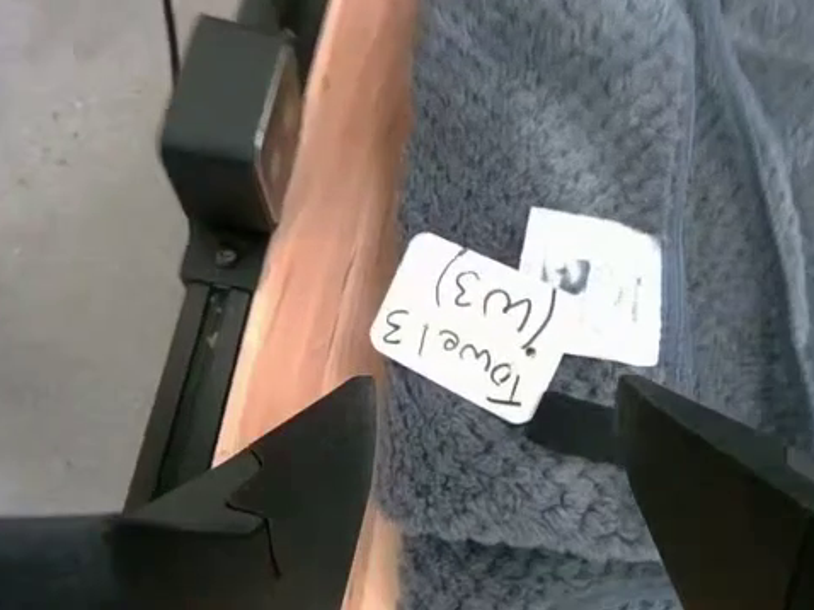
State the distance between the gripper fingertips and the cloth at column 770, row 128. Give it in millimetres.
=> I estimate 202mm.
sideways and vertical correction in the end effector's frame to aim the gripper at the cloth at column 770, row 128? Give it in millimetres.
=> Move the gripper 124mm right and 46mm up.
